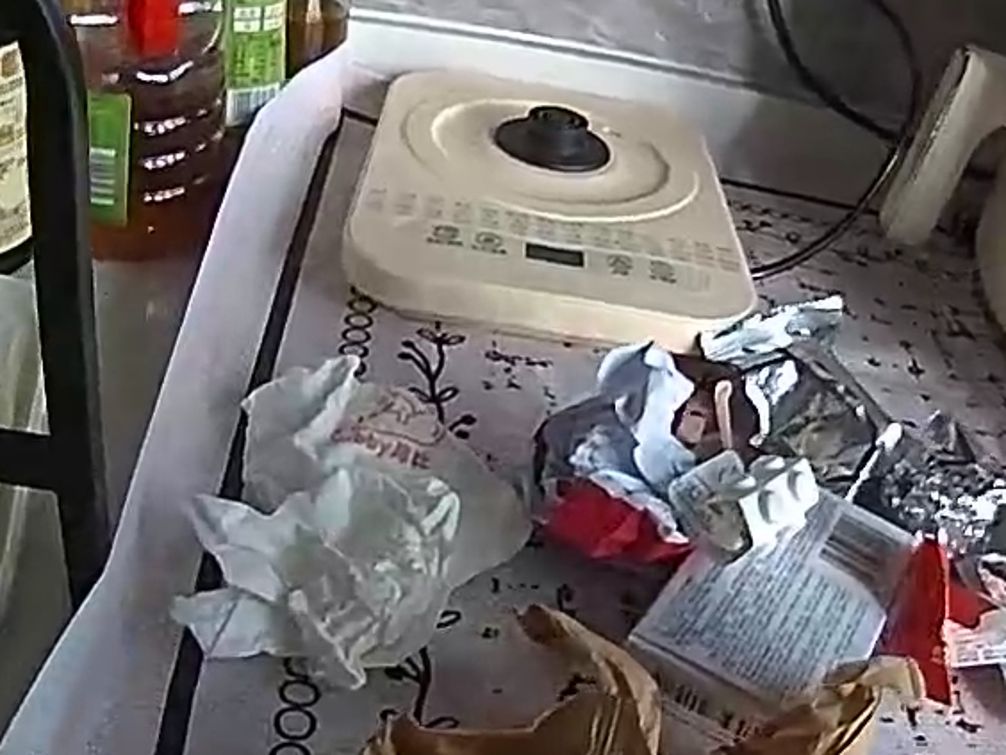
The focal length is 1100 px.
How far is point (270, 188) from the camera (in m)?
0.470
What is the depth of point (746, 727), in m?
0.292
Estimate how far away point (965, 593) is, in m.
0.339
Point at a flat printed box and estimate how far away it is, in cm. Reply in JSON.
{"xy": [764, 605], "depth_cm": 31.3}
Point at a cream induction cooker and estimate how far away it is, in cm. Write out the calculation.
Pixel: (550, 213)
Endpoints: (361, 178), (742, 250)
Size in pixels = sqrt((742 - 361)^2 + (250 - 178)^2) = 388 px
Actual size: about 17.1 cm
Distance from the camera = focal length * actual size / size in pixels = 1100 * 17.1 / 388 = 48.5 cm
